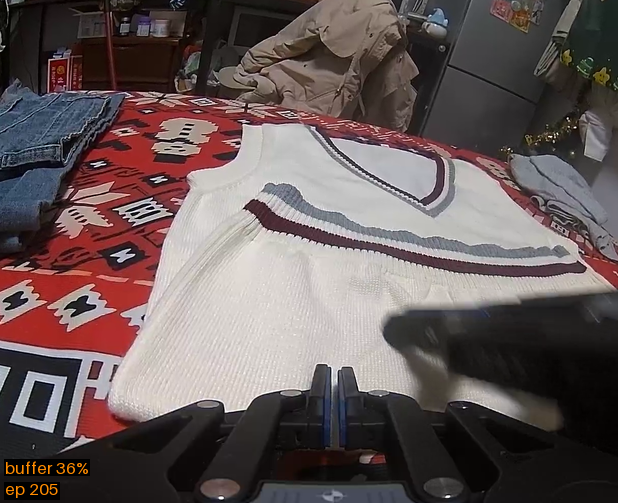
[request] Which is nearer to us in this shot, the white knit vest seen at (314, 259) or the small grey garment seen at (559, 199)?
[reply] The white knit vest
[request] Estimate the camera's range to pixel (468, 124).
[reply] Approx. 153.4 cm
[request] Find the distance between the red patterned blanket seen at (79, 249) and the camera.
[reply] Approx. 20.6 cm
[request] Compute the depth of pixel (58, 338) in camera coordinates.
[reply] Approx. 15.3 cm
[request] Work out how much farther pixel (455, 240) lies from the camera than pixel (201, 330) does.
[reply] Approx. 13.5 cm
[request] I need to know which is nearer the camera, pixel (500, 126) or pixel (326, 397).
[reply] Pixel (326, 397)
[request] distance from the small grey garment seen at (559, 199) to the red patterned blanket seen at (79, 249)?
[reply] Approx. 58.8 cm
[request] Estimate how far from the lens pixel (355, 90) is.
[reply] Approx. 93.9 cm
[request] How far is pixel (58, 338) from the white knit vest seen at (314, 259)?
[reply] Approx. 15.4 cm
